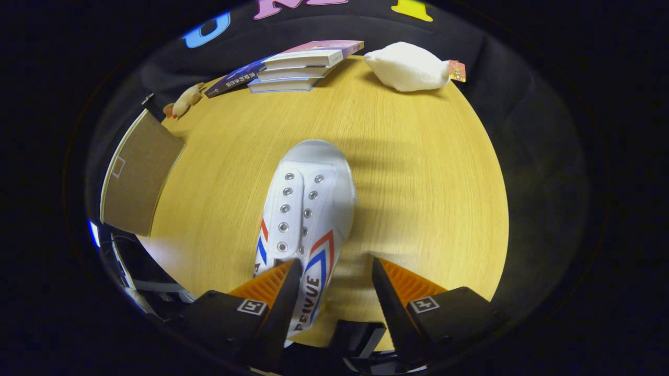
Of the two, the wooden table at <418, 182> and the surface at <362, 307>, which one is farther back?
wooden table at <418, 182>
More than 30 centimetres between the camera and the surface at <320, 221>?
no
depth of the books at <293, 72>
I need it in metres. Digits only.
0.246
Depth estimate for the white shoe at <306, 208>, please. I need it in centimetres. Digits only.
15.5
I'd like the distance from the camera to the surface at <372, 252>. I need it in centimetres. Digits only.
16.9
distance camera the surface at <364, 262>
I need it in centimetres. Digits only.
16.5
